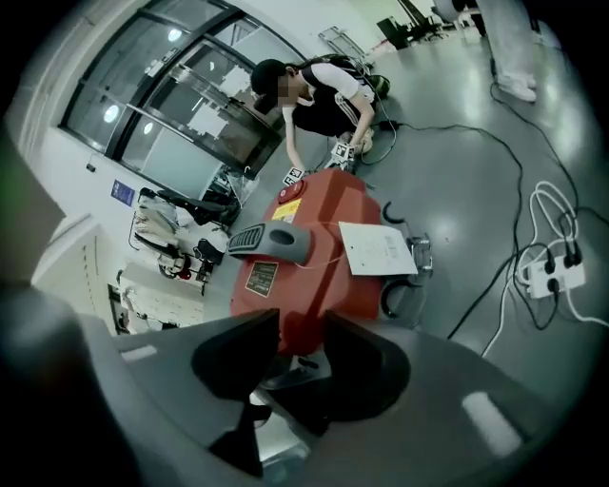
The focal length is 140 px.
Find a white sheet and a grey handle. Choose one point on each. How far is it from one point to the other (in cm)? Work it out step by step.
White sheet: pixel (376, 250), depth: about 12.8 cm
Grey handle: pixel (270, 242), depth: about 12.0 cm
Gap across the image: about 9.7 cm
Depth gap = 12.8 - 12.0 = 0.8 cm
Straight-line distance = sqrt(gap across the image^2 + depth gap^2) = sqrt(9.7^2 + 0.8^2) = 9.7 cm
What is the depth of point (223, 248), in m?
2.001
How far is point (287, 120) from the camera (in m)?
0.711
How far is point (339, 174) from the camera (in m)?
0.181
